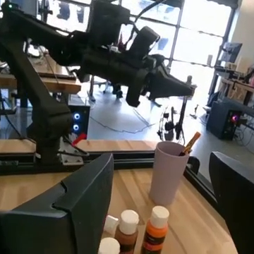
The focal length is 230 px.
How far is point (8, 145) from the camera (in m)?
0.645
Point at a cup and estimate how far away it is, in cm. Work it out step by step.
Pixel: (166, 173)
Opposite edges: (153, 171), (182, 177)
Apparent size = √((182 − 153)² + (177 − 171)²) = 30 px
Real size ≈ 6.5 cm
Distance = focal length × real size / apparent size = 230 × 6.5 / 30 = 49.8 cm
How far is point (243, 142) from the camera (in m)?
3.471
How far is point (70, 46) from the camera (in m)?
0.422
